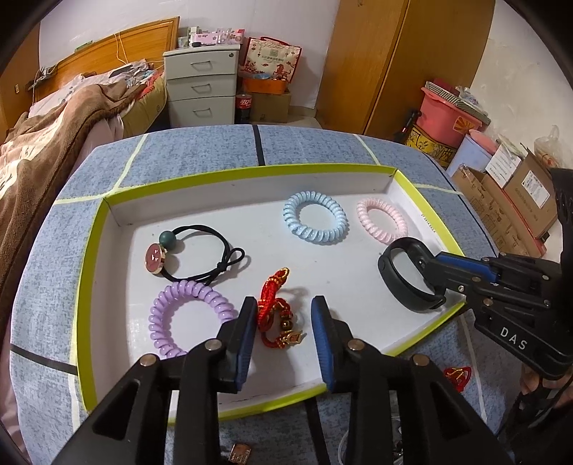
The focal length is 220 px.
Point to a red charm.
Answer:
(458, 376)

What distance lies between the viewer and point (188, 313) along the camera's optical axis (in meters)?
0.120

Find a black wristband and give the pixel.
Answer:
[405,275]

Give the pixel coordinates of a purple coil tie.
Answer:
(186, 314)

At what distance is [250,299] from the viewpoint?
0.107 m

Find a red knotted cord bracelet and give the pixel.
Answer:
(278,314)

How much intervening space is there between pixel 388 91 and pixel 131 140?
98.8cm

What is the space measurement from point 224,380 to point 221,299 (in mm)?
62

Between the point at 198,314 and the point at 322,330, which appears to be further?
the point at 198,314

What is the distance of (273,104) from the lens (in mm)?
1256

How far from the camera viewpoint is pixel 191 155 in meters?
0.213

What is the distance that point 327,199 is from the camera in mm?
187

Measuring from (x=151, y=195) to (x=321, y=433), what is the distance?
0.645 feet

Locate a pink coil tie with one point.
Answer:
(381, 220)

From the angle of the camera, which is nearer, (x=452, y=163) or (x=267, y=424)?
(x=267, y=424)

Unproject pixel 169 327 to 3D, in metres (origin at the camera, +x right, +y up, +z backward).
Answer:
(-0.067, -0.048, -0.113)

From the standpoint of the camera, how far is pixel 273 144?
0.795 feet

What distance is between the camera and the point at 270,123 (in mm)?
1378

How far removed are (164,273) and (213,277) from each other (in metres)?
0.035

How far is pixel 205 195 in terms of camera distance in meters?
0.160

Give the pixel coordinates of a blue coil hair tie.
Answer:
(315, 221)

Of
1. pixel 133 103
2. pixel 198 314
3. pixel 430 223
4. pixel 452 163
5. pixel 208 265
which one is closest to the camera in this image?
pixel 198 314

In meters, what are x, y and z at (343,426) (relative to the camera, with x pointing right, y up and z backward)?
(0.036, -0.106, -0.093)
